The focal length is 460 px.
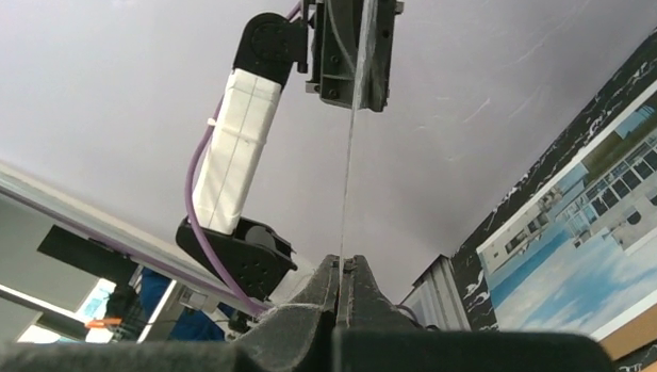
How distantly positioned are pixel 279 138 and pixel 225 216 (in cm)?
32.1

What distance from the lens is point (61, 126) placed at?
84.1 centimetres

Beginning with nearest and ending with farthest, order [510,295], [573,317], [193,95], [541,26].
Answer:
[573,317] → [510,295] → [541,26] → [193,95]

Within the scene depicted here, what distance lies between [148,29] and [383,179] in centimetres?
45.6

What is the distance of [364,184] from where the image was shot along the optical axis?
2.799ft

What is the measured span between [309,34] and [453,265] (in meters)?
0.54

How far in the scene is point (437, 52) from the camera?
29.42 inches

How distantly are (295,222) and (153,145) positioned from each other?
28.6 cm

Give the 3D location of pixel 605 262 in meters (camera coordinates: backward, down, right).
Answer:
(-0.550, 0.097, 0.350)

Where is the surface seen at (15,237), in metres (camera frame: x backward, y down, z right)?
(-3.080, 0.330, -1.988)

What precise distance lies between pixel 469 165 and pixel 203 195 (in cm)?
50.3

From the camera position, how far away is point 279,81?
0.49m

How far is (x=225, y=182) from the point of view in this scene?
0.51m

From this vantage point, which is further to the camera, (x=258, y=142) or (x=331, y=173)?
(x=331, y=173)

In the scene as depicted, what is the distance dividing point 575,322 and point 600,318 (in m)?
0.04

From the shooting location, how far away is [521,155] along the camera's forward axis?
813 mm

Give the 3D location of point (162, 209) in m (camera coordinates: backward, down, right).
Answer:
(-0.903, 0.046, -0.313)

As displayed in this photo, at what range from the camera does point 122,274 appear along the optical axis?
1042mm

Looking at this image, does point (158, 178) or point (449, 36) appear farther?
point (158, 178)

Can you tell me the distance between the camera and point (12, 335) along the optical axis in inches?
110.13

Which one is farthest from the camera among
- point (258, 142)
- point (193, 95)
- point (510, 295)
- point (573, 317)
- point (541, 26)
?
point (193, 95)

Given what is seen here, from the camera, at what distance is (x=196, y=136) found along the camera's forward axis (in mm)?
832

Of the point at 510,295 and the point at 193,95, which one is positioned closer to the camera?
the point at 510,295
